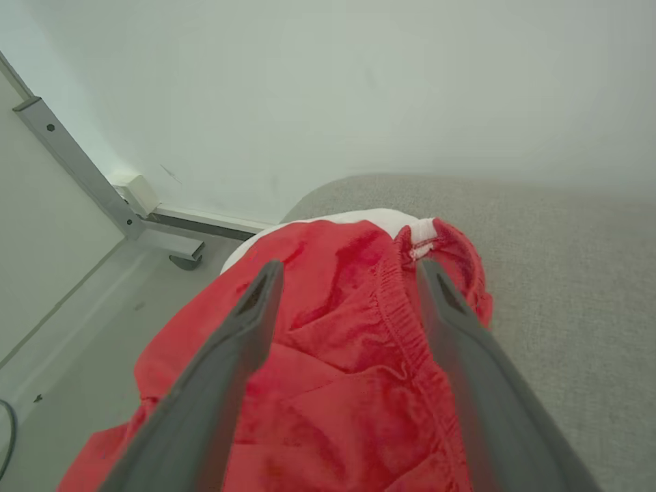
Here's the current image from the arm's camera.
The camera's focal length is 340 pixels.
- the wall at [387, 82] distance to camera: 39.3 cm
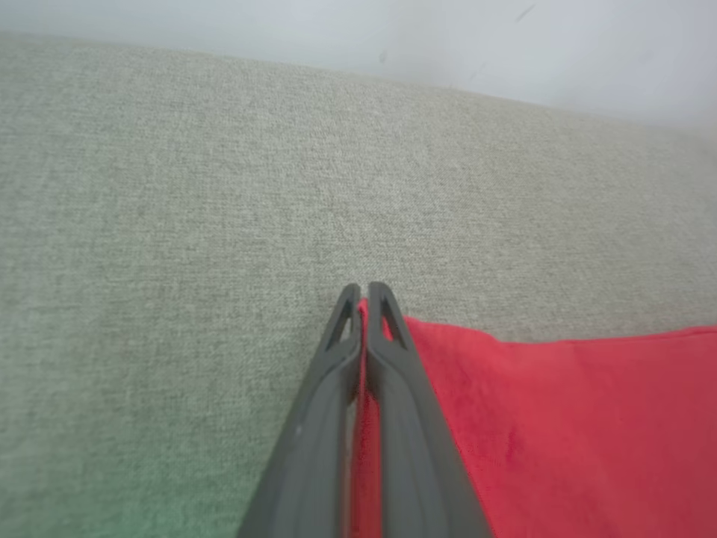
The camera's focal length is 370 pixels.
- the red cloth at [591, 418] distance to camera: 12.6 cm
